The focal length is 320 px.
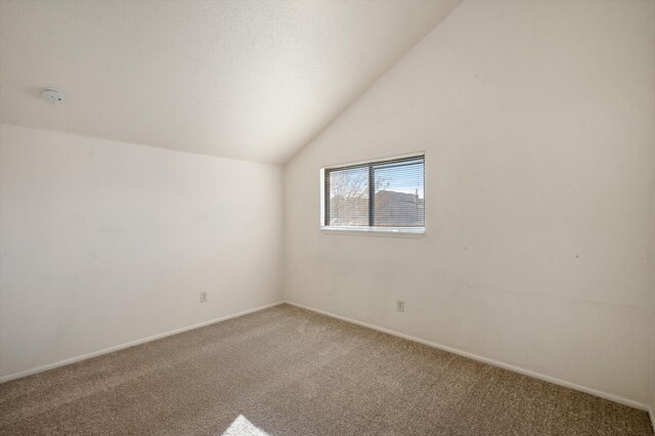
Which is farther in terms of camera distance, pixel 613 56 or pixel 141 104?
pixel 141 104

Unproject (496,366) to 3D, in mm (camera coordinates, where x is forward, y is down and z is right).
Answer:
(2494, 1179, 1341)

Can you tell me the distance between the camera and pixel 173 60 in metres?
2.27

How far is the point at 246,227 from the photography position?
388 cm

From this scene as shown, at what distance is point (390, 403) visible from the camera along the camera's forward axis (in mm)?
2031

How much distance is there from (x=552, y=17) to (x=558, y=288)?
1.95 m

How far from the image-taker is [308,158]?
13.0ft

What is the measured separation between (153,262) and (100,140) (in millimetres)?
1187

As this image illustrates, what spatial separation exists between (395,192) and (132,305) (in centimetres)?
277

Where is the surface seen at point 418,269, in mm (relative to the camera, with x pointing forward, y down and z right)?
(2979, 489, 856)

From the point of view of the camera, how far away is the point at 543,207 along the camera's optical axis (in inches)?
90.9

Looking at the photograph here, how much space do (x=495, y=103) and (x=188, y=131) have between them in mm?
2725

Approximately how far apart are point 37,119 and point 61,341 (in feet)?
5.73

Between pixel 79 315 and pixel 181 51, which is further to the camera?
pixel 79 315

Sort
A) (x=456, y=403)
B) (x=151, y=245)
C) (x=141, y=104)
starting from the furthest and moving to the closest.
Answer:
1. (x=151, y=245)
2. (x=141, y=104)
3. (x=456, y=403)

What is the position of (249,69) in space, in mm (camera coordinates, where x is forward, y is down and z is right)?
(2572, -1216, -639)

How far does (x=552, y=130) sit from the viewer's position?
2271 mm

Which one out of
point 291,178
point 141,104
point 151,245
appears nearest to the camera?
point 141,104

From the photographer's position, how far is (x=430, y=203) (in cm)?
288

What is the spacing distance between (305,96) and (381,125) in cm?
82

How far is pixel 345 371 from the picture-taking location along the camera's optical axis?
245cm

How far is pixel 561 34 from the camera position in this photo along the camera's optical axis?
224 centimetres

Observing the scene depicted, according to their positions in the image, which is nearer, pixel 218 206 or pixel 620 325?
pixel 620 325
